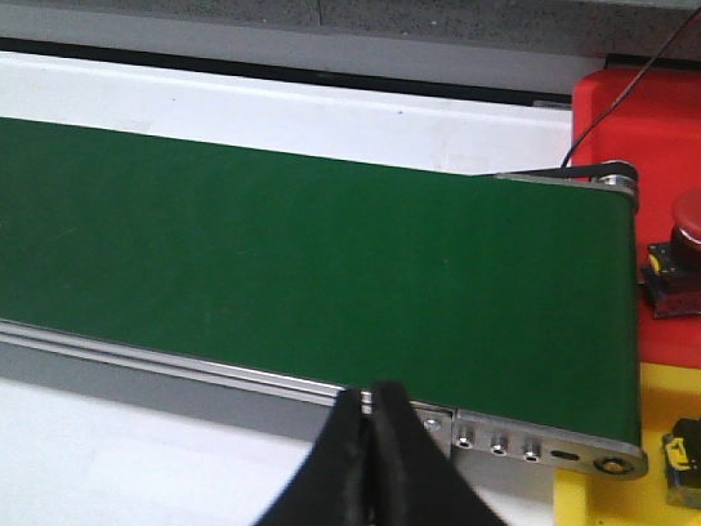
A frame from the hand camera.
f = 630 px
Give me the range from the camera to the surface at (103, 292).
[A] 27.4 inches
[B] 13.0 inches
[B]
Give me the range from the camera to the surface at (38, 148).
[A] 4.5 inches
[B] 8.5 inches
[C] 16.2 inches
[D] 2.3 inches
[C]
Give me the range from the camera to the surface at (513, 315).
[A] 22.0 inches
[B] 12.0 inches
[B]
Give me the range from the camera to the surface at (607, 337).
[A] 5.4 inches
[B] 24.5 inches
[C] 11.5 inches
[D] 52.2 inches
[C]
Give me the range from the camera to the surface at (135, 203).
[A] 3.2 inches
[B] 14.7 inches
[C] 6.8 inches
[B]
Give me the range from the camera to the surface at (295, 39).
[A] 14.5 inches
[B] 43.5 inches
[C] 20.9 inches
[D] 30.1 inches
[C]
